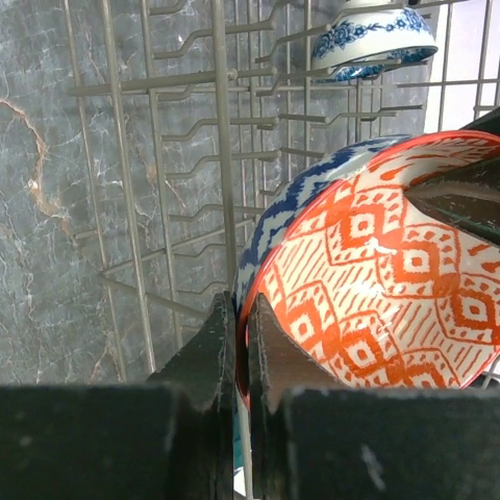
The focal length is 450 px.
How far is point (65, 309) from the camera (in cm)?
31.5
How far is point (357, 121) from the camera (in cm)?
56.5
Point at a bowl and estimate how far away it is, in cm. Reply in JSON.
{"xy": [384, 35], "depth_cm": 36.8}
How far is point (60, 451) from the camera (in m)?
0.03
